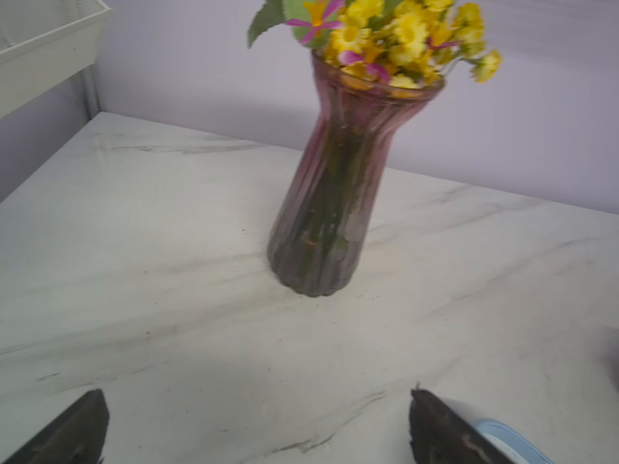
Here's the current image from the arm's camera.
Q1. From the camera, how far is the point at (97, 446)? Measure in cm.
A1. Somewhere near 7.7 cm.

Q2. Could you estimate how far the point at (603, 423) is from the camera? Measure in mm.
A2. The point at (603, 423) sits about 334 mm away.

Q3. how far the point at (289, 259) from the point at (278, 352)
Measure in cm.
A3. About 8.5 cm.

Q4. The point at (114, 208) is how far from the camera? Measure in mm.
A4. The point at (114, 208) sits about 358 mm away.

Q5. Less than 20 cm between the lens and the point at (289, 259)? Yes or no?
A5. no

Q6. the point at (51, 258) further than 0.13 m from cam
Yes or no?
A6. yes

